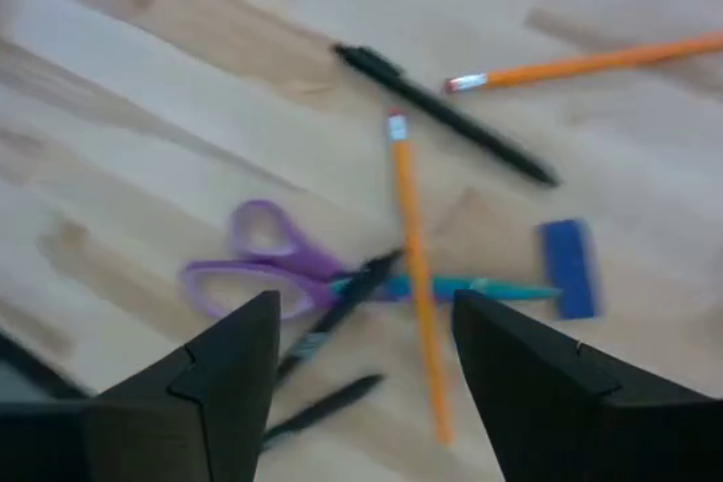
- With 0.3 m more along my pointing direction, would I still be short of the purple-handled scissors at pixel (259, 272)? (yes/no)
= no
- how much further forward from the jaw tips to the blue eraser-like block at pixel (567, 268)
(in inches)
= 4.1
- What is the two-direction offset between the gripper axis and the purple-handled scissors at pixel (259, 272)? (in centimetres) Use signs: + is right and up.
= -5.6, -5.6
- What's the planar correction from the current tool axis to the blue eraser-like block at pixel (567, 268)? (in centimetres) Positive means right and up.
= 10.7, -3.5
